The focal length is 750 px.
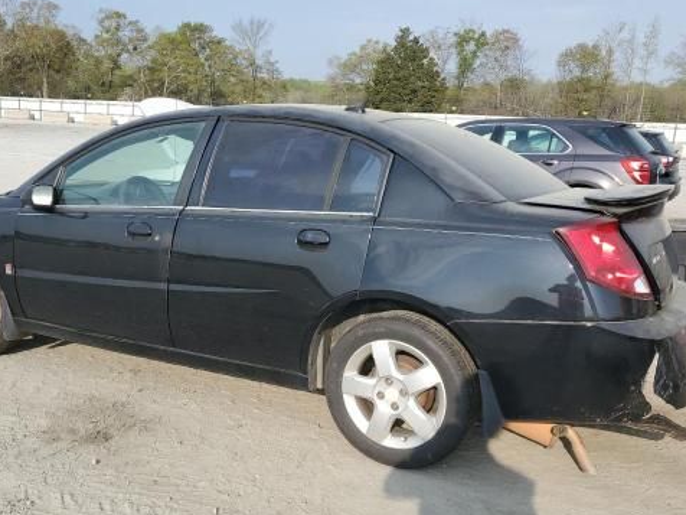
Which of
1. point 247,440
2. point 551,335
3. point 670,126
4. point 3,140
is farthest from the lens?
point 670,126

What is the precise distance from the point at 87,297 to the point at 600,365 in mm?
2702

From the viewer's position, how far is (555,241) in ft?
10.3

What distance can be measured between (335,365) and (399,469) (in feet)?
1.84

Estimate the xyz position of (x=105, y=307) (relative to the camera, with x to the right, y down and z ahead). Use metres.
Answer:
(-1.32, 0.28, 4.10)

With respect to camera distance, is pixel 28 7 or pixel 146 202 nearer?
pixel 146 202

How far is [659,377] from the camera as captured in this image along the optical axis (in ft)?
10.5

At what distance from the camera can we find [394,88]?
61.2 meters

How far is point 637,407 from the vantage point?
3.19 meters

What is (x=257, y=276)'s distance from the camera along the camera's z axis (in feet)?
12.0

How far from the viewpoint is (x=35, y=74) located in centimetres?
7258

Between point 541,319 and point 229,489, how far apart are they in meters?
1.51

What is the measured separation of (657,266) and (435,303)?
3.33ft

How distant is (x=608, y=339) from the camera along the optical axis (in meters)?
3.09

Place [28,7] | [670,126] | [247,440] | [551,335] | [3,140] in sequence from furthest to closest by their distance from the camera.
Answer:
[28,7] → [670,126] → [3,140] → [247,440] → [551,335]

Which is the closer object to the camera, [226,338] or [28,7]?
[226,338]

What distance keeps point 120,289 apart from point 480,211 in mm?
1980

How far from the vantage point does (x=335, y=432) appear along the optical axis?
3.87 m

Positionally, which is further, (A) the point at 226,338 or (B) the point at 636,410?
(A) the point at 226,338

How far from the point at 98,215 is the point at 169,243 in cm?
56

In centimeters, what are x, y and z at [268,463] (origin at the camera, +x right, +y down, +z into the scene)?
(-35, 97, 349)

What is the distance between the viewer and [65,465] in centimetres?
336

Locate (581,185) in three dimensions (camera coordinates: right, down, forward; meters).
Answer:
(3.12, -0.94, 10.10)
